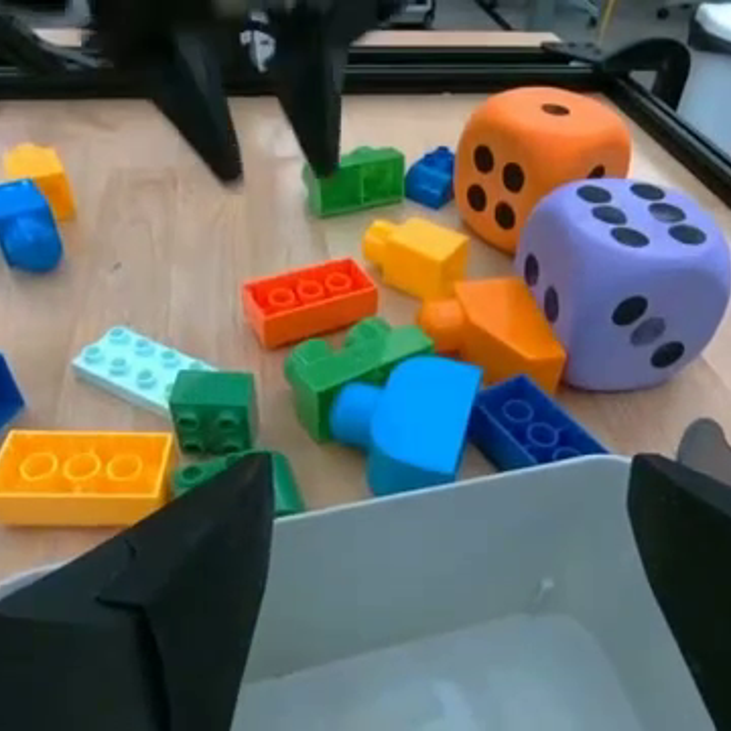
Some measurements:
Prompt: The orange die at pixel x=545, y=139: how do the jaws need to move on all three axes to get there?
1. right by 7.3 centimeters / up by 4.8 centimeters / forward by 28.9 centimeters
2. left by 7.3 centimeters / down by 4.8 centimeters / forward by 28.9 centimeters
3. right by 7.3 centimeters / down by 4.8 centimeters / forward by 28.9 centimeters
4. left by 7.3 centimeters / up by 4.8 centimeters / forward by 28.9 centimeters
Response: 1

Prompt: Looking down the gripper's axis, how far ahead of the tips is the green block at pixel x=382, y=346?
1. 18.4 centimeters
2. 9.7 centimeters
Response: 1

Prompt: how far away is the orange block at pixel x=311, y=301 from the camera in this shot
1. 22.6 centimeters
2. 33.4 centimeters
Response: 2

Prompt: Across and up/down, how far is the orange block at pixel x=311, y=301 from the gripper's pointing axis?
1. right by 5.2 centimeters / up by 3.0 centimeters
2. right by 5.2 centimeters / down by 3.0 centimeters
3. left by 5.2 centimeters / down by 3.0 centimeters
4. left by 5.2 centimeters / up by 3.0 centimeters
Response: 3

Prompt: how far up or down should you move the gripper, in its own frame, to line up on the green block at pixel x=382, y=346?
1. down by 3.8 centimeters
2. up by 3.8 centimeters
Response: 1

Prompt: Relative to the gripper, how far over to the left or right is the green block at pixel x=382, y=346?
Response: left by 1.5 centimeters

